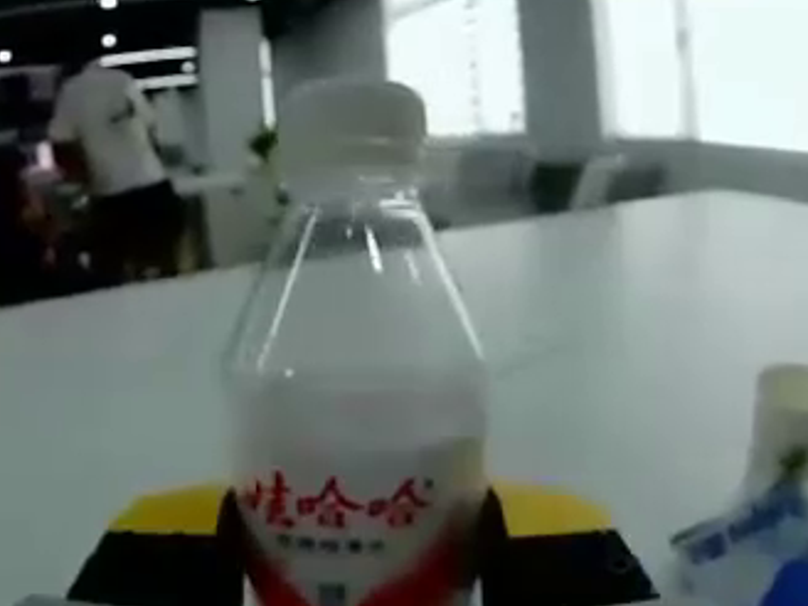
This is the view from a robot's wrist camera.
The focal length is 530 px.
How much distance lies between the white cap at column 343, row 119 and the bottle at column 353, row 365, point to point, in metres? 0.043 metres
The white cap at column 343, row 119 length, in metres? 0.027 metres
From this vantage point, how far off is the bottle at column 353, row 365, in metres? 0.088 metres
